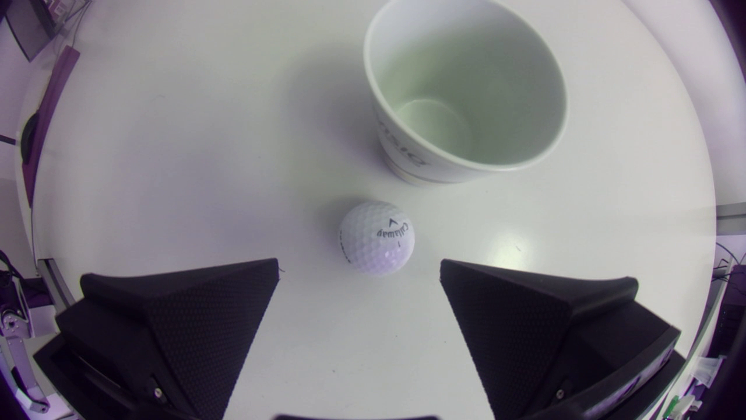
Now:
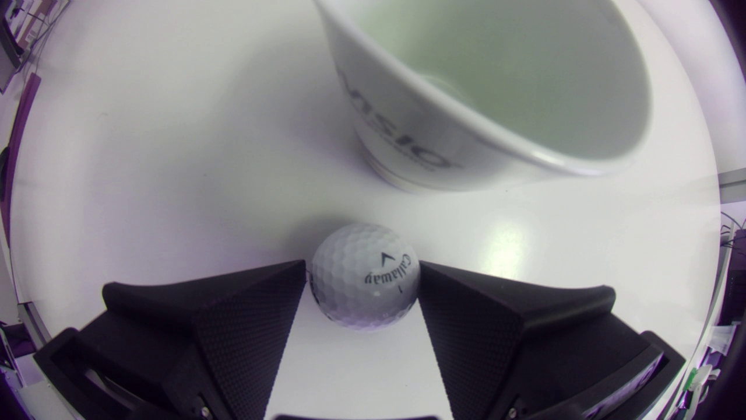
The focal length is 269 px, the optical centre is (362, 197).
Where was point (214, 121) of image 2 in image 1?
[263, 115]
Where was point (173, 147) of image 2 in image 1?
[226, 131]
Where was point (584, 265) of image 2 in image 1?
[553, 265]
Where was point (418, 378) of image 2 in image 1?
[403, 337]
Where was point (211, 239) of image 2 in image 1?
[253, 207]
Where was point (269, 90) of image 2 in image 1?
[311, 96]
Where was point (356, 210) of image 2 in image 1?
[369, 195]
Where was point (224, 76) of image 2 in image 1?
[274, 79]
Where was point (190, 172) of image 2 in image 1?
[240, 153]
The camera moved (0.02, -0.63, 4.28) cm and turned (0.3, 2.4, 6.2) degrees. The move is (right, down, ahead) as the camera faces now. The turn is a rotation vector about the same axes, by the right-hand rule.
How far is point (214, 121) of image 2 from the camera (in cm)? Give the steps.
In image 1: (263, 115)
Lens distortion: too large to triangulate
Depth by eye ≈ 13.1 cm
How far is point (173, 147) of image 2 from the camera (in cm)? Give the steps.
In image 1: (226, 131)
Lens distortion: too large to triangulate
Depth by eye ≈ 12.9 cm
